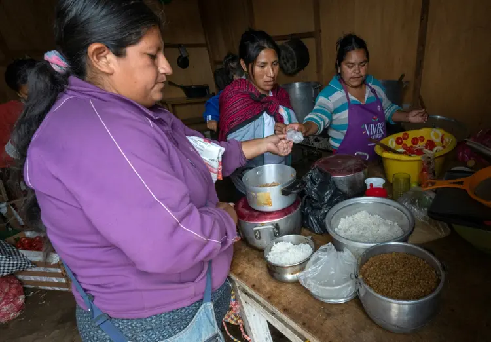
Q: Please determine how far apart the large aluminum pot at pixel (399, 308) and the spot at pixel (268, 200) are. Answer in m.
A: 0.707
Q: How much further from the lens than the large aluminum pot at pixel (399, 308) is the yellow plastic bowl at pixel (414, 161) in m?
A: 0.757
Q: Let me check the distance from the metal bowl of white rice at pixel (368, 223) to the large metal bowl of lentils at pixel (400, 285). Answer in m.
A: 0.417
Q: Range to the large metal bowl of lentils at pixel (400, 285) in m?
A: 1.171
Q: Is the spot at pixel (103, 144) further back in the scene than the metal bowl of white rice at pixel (368, 223)?
A: no
Q: What distance is the spot at pixel (72, 126) from the camera at in m?
A: 1.068
Q: Depth to the spot at pixel (109, 179), please. Answer in m.
A: 1.041
